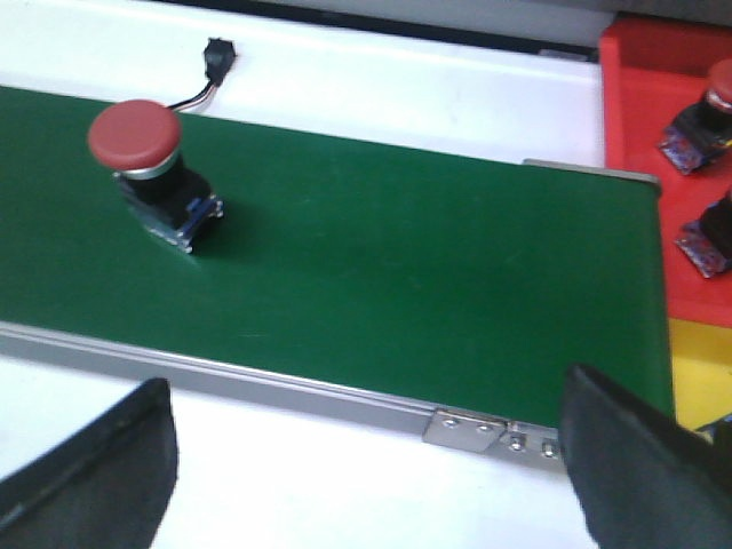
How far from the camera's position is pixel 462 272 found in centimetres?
29.2

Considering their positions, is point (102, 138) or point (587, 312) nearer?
point (102, 138)

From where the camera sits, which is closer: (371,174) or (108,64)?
(371,174)

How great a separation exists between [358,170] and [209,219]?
8.7 centimetres

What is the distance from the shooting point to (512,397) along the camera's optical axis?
0.262m

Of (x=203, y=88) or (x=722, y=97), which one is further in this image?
(x=203, y=88)

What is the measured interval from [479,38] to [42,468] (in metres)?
0.468

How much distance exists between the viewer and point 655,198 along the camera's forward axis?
1.041 feet

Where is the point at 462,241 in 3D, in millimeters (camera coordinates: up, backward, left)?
(10, -300, -53)

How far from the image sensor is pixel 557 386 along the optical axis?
10.44 inches

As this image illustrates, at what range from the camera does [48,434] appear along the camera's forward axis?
1.055ft

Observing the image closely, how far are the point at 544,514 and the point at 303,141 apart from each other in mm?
246

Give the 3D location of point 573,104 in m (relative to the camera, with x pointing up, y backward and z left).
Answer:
(0.122, -0.440, -0.164)

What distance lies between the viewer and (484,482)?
1.018ft

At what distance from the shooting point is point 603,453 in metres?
0.098

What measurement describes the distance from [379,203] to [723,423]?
0.213m

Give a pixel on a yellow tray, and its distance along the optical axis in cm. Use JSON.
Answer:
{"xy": [700, 366], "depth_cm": 33.9}

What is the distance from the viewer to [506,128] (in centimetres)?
42.8
